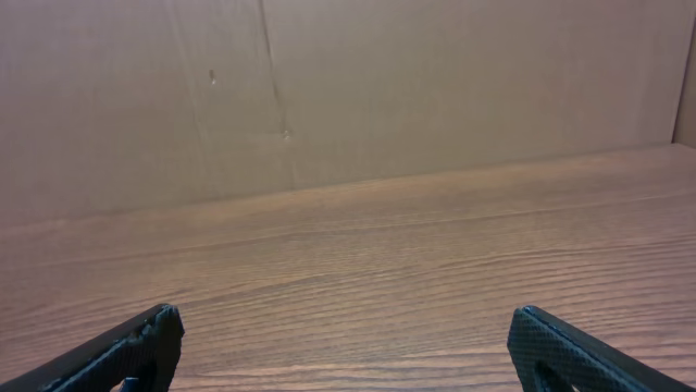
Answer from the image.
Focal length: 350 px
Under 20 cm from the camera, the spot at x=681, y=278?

No.

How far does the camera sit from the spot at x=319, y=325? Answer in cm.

It's about 34.4 cm away.

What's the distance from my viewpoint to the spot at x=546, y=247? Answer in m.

0.402 m or so.

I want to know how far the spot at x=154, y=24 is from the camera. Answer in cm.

Somewhere near 54.5 cm.

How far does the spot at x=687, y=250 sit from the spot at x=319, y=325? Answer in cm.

Estimated: 38.9 cm.

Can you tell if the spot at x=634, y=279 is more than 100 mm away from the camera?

Yes.

